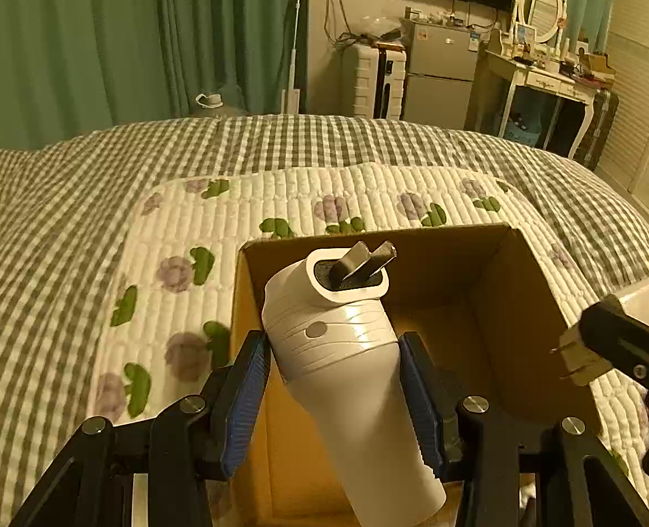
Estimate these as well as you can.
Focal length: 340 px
Could you work out the distance between pixel [626, 253] and pixel [533, 454]?
[A] 24 cm
[B] 85 cm
[C] 13 cm
[D] 45 cm
[D] 45 cm
Between pixel [533, 454] and pixel [460, 9], which is further from where the shot was taken?
[A] pixel [533, 454]
[B] pixel [460, 9]
[B] pixel [460, 9]
how far is it pixel [313, 185] to pixel [616, 146]
[A] 253 cm
[B] 176 cm
[A] 253 cm
Is pixel [313, 185] nearer than 90 cm to the camera or not?
[A] No
[B] Yes
[B] Yes
How far off is pixel [616, 146] from whoever took this picture?
[A] 238 cm
[B] 167 cm
[C] 341 cm
[B] 167 cm
